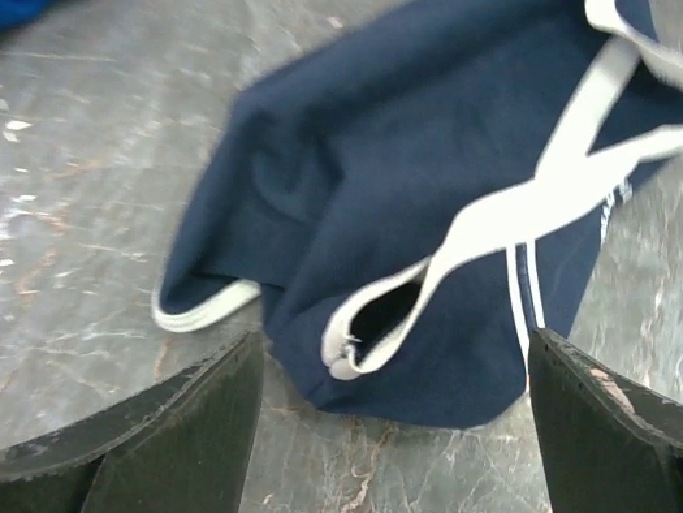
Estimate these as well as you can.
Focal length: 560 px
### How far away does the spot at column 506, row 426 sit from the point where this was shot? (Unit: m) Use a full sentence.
In this image, the depth of the spot at column 506, row 426 is roughly 0.196 m.

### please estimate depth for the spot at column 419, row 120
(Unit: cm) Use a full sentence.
The spot at column 419, row 120 appears at a camera distance of 24.3 cm.

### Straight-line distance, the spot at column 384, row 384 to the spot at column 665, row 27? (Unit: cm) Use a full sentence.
The spot at column 665, row 27 lies at a distance from the spot at column 384, row 384 of about 22.9 cm.

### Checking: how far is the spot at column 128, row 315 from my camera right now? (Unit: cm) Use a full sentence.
Measured from the camera, the spot at column 128, row 315 is 23.3 cm away.

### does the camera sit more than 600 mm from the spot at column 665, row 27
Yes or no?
No

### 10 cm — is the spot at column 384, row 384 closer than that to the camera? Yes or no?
No

